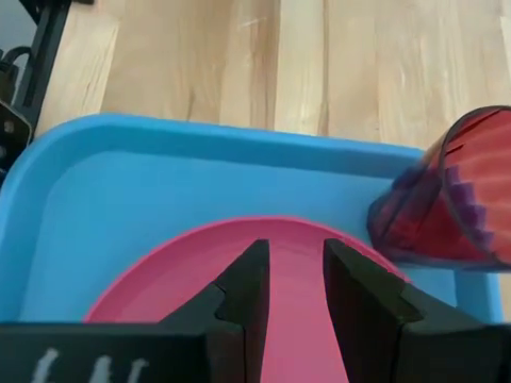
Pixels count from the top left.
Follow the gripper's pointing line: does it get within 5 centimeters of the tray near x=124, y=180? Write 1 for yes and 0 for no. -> 0
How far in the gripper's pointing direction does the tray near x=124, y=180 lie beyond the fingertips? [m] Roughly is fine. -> 0.14 meters
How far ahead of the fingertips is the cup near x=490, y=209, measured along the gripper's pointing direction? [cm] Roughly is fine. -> 11 centimeters
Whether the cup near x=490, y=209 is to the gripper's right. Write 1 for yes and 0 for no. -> 1
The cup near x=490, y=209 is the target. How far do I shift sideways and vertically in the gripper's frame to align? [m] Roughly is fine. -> right by 0.14 meters; down by 0.03 meters
